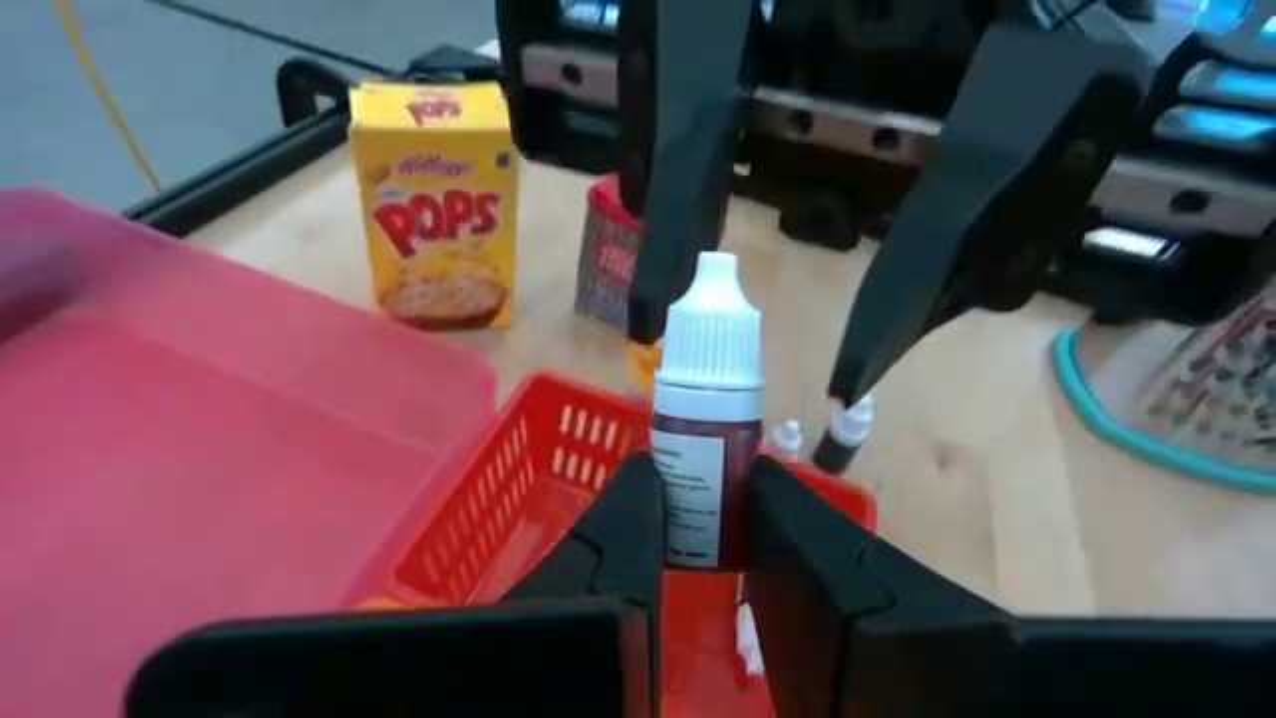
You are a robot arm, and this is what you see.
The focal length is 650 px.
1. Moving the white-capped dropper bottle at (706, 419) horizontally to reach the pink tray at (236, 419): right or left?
Left
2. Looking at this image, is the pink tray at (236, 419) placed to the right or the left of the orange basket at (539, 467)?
Left
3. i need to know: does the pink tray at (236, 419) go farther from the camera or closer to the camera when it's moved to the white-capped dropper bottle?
Closer
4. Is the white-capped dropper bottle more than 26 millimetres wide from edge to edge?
No
